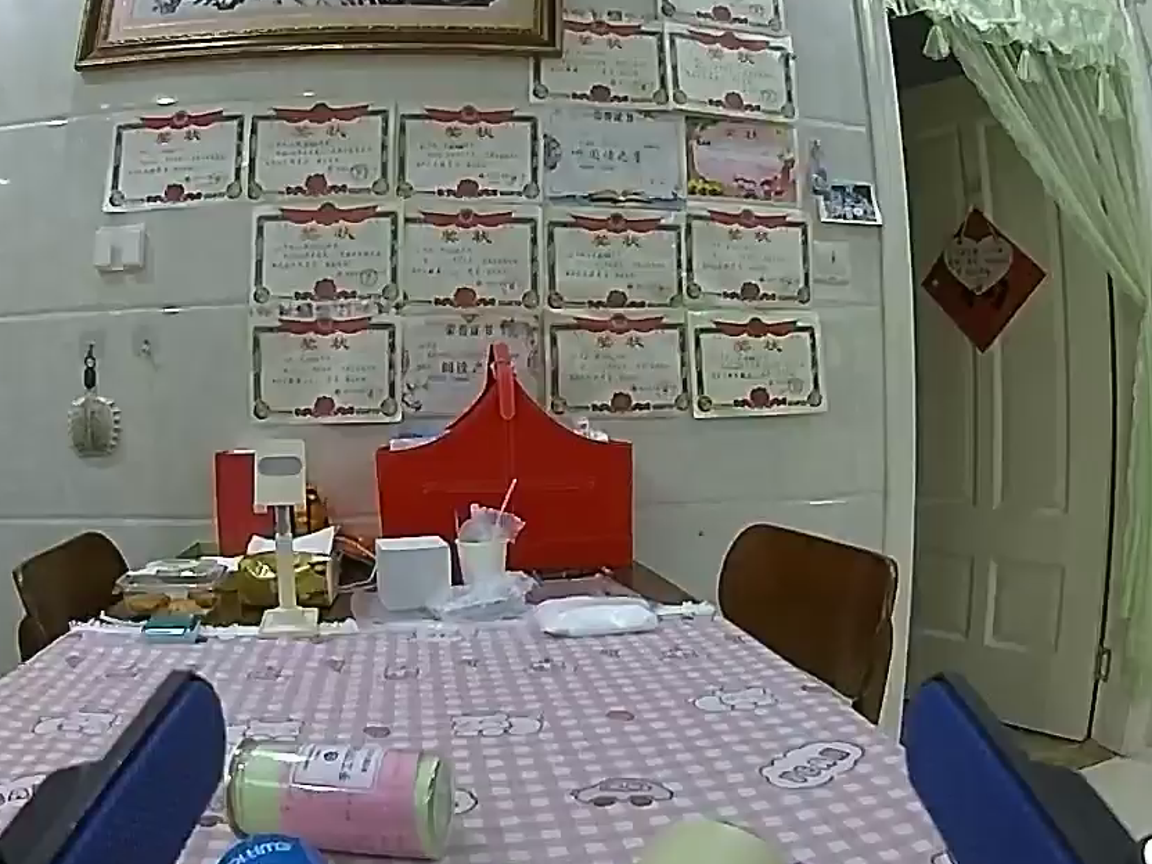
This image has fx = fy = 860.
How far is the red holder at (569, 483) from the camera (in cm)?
140.6
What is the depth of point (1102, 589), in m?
2.04
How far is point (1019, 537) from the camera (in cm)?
226.9
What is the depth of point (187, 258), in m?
1.48
